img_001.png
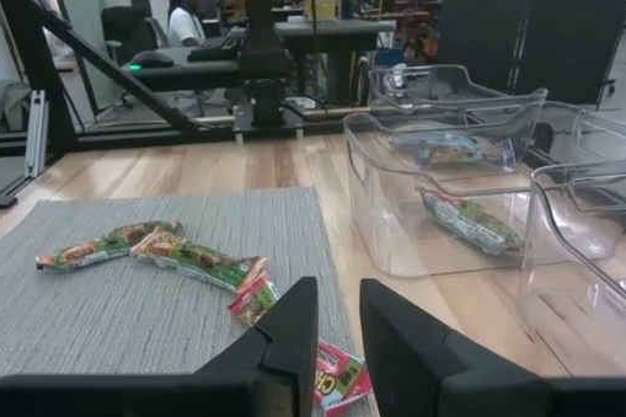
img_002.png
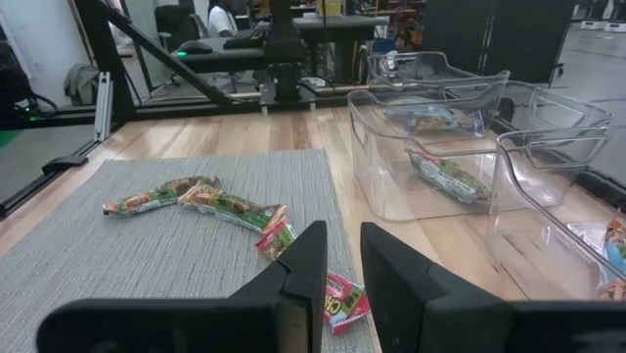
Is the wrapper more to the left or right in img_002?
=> left
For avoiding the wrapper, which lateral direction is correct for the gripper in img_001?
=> right
